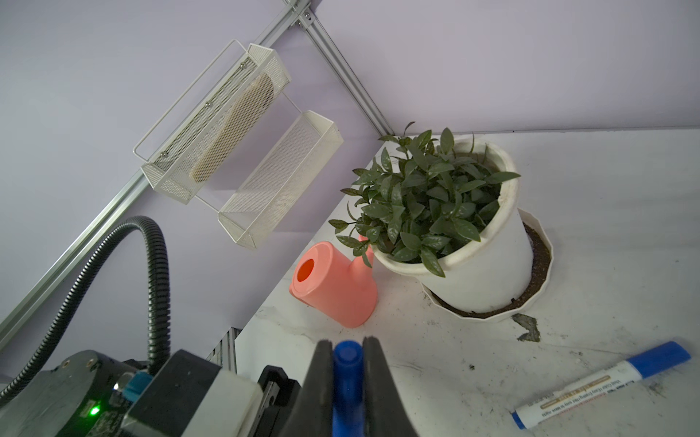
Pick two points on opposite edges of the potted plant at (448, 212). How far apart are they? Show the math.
Physical size ≈ 21.2 cm
Edges: (357, 168), (532, 254)
Apparent size = sqrt((532 - 357)^2 + (254 - 168)^2) = 195 px
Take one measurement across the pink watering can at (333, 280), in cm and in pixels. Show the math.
Physical size ≈ 14.6 cm
Edges: (300, 260), (375, 305)
Apparent size = sqrt((375 - 300)^2 + (305 - 260)^2) = 87 px
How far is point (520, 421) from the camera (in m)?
0.223
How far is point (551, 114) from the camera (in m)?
0.386
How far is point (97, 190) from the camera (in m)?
0.513
